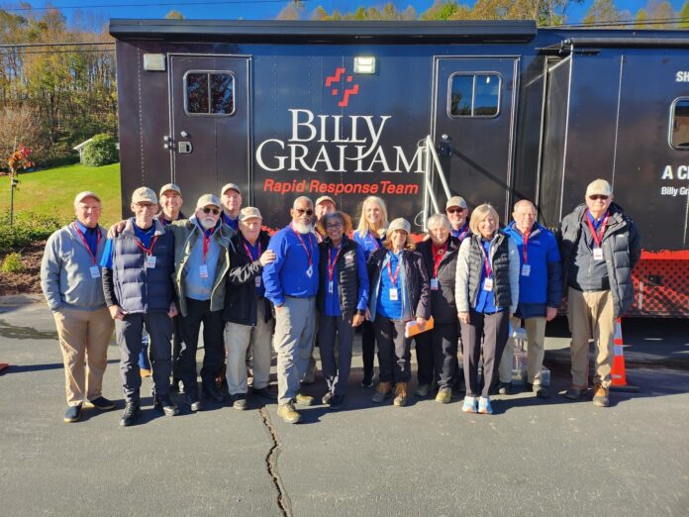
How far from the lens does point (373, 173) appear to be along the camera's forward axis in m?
6.10

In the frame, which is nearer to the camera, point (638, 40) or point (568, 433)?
point (568, 433)

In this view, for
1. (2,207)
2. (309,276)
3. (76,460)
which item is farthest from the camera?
(2,207)

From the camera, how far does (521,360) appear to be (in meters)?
4.82

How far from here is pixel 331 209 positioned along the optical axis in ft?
16.6

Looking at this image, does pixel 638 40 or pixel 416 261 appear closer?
pixel 416 261

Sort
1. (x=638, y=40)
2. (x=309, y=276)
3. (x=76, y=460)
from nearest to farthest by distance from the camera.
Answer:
(x=76, y=460)
(x=309, y=276)
(x=638, y=40)

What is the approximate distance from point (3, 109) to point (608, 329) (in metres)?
48.5

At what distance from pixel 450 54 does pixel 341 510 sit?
16.6 ft

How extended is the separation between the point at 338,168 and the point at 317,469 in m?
3.74

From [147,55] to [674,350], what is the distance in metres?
7.22

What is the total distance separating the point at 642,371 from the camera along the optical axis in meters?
5.27

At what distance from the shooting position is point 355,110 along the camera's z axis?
602 cm

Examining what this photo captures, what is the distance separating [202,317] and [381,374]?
5.42ft

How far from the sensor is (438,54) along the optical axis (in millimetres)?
5906

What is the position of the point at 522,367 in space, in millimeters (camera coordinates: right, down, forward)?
(1704, 1049, 4805)

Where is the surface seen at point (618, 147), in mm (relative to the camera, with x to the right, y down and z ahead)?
(3045, -1239, 5574)

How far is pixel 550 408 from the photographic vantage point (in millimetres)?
4305

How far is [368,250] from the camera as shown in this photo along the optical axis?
4.50 m

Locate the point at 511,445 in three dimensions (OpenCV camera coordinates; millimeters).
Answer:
(1216, 1360, 3652)

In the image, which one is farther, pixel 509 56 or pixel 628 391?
pixel 509 56

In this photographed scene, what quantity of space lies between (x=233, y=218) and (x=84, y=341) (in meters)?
1.63

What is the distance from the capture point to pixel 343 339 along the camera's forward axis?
14.1 feet
